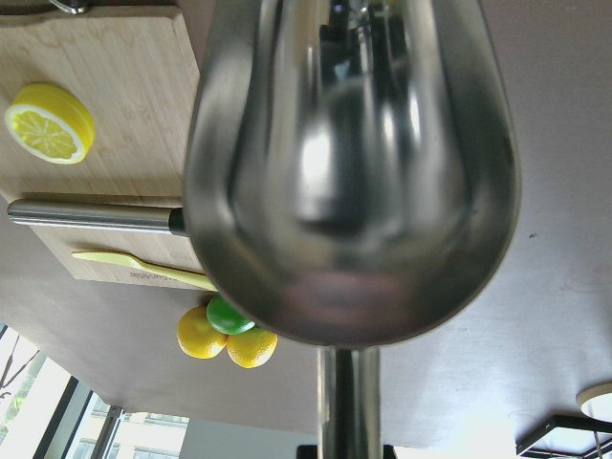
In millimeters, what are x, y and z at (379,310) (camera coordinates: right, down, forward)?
(21, 24, 128)

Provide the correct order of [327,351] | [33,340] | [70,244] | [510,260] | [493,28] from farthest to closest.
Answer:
[33,340]
[70,244]
[510,260]
[493,28]
[327,351]

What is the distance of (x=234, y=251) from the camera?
0.447 feet

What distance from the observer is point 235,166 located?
0.442ft

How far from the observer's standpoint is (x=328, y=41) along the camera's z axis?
0.433ft

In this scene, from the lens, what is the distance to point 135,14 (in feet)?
0.892

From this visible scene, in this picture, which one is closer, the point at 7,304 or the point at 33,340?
the point at 7,304

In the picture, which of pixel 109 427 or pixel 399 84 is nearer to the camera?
pixel 399 84

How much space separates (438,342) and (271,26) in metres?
0.530

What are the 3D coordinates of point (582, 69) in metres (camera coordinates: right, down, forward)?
(0.171, -0.098, 0.273)

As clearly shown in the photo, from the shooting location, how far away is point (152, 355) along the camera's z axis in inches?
30.35

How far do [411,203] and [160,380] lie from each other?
871 mm

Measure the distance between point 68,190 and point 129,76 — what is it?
0.537 feet

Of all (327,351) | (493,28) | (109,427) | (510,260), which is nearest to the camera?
(327,351)

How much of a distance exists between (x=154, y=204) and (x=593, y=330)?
19.71 inches

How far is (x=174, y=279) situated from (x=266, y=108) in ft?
1.339

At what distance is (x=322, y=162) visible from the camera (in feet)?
0.414

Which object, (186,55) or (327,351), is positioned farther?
(186,55)

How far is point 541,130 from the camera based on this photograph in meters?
0.311

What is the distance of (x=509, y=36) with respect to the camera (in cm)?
26.4

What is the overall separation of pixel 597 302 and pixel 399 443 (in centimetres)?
65.8

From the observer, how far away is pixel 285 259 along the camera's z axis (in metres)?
0.129

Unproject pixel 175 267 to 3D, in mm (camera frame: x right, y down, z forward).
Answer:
(-147, 44, 494)
